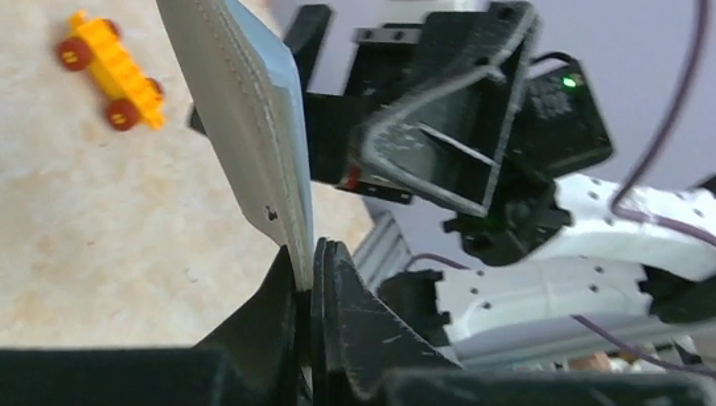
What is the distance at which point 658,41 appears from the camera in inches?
29.06

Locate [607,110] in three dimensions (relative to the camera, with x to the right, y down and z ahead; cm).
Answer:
(33.2, -12.5, 78.5)

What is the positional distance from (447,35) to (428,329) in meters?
0.369

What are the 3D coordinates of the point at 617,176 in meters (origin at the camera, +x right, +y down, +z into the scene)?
(0.355, -0.037, 0.808)

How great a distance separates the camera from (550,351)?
0.866 m

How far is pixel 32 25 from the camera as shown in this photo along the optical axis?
0.449 m

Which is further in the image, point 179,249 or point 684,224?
point 179,249

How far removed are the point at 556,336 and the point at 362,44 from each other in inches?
26.34

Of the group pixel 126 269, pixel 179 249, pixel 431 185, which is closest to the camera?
pixel 431 185

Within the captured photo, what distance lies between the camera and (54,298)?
396 mm

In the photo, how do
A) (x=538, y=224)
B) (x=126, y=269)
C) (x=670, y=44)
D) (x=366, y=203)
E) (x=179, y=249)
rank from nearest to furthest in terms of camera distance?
(x=538, y=224) → (x=126, y=269) → (x=179, y=249) → (x=670, y=44) → (x=366, y=203)

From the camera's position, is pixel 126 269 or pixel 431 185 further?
pixel 126 269

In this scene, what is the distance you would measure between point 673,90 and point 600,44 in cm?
10.8

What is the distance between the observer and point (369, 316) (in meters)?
0.096

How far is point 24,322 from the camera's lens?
371 millimetres

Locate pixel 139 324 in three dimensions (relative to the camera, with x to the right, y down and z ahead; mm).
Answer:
(-177, 98, 452)

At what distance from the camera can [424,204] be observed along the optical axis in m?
0.937

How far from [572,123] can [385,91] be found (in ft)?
0.359

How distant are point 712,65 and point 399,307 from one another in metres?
0.501

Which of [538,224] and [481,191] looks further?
[538,224]

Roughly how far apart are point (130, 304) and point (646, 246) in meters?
0.411

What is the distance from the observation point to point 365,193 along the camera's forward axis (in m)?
0.311

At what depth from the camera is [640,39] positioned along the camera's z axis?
743 mm
